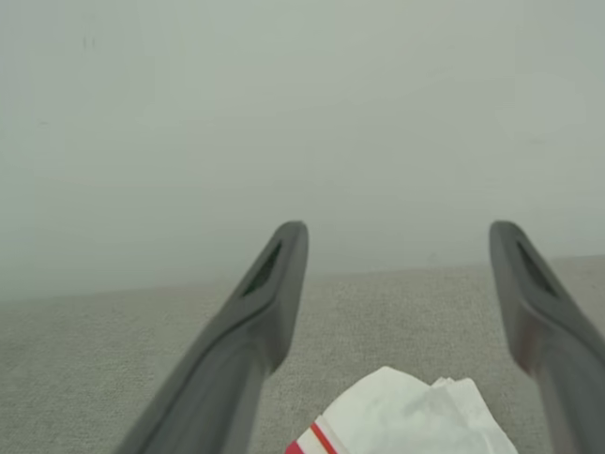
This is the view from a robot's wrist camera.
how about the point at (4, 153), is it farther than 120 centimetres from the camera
No
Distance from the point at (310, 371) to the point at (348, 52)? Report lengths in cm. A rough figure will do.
38
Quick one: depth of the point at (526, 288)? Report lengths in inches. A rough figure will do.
3
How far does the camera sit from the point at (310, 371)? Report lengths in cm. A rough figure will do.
34
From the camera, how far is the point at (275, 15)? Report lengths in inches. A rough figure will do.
22
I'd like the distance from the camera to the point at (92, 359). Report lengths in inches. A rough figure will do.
16
